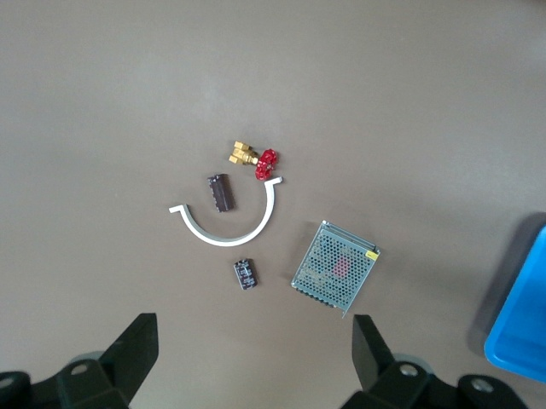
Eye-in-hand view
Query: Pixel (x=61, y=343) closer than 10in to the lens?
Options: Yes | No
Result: No
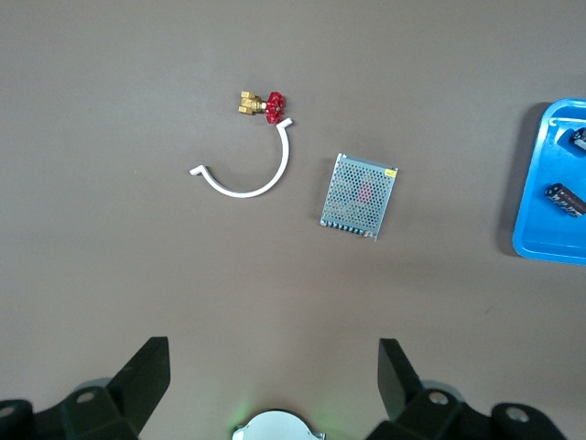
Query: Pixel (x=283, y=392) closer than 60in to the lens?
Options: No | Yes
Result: Yes
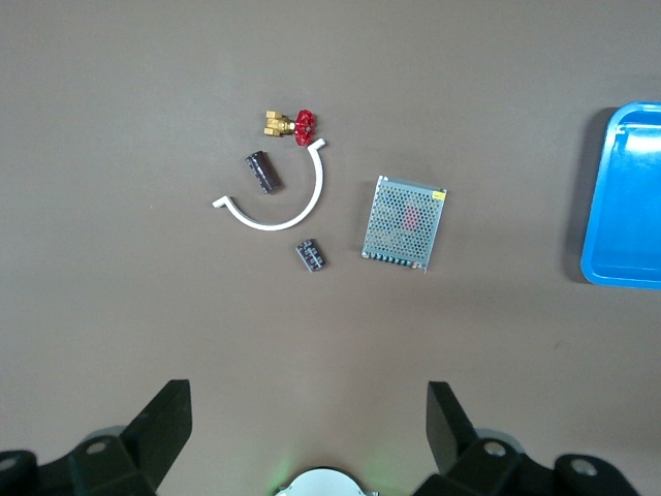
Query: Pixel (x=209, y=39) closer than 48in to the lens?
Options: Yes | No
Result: Yes
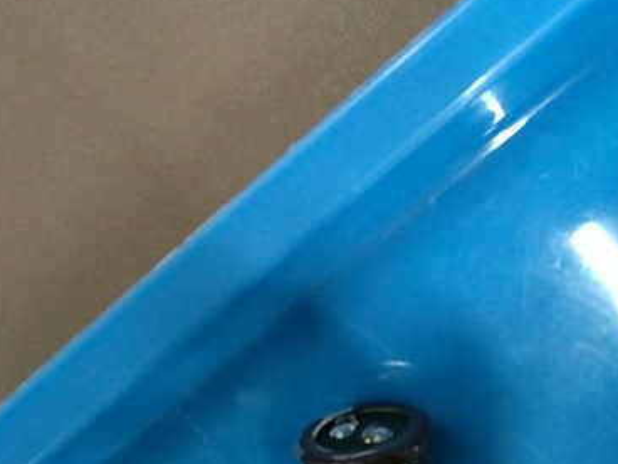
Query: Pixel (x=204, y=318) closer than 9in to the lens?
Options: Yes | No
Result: Yes
